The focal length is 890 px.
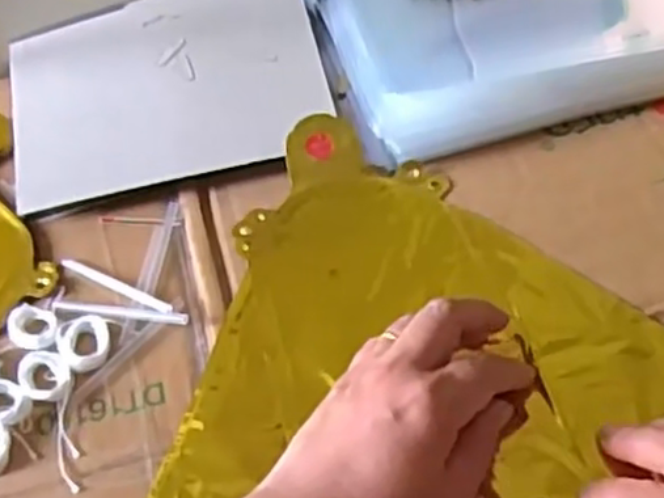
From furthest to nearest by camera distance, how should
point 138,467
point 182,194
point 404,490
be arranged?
point 182,194
point 138,467
point 404,490

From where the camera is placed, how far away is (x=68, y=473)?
1.394 ft

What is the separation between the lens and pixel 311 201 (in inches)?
20.09

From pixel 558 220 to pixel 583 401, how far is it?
11.4cm

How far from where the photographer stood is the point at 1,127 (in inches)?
22.70

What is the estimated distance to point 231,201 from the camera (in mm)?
527

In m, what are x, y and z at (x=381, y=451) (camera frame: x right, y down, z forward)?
(0.020, 0.081, 0.357)

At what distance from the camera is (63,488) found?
42.2 centimetres

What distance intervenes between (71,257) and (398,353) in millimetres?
220

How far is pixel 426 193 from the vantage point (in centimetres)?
50.8

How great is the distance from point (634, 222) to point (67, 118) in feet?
1.135

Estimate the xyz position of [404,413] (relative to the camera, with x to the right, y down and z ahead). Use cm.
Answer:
(2.9, 6.6, 36.2)

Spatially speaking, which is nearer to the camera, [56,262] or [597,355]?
[597,355]

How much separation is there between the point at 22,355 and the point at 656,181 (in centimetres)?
35.6

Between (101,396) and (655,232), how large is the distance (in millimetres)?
302

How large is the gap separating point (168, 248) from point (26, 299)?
0.081 m

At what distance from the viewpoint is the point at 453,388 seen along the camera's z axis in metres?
0.372

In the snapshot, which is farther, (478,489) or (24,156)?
(24,156)

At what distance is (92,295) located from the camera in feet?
1.604

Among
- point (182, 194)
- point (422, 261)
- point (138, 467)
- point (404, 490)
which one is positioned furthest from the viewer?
point (182, 194)

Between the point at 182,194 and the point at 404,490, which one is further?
the point at 182,194

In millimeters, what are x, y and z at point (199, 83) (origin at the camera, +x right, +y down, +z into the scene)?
(-86, -107, 579)

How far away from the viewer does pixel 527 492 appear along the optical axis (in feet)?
1.298
